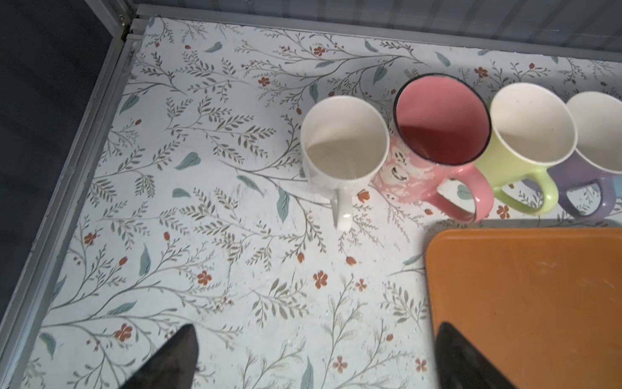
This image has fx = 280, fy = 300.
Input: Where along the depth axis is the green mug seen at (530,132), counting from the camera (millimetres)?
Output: 298 mm or so.
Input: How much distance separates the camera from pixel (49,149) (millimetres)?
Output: I'd estimate 376 mm.
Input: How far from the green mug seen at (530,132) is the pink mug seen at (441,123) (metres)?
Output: 0.10 m or so.
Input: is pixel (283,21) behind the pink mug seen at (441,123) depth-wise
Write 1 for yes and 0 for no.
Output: 1
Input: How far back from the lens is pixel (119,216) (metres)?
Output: I'd say 0.33 m.
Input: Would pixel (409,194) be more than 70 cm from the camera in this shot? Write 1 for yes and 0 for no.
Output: 0
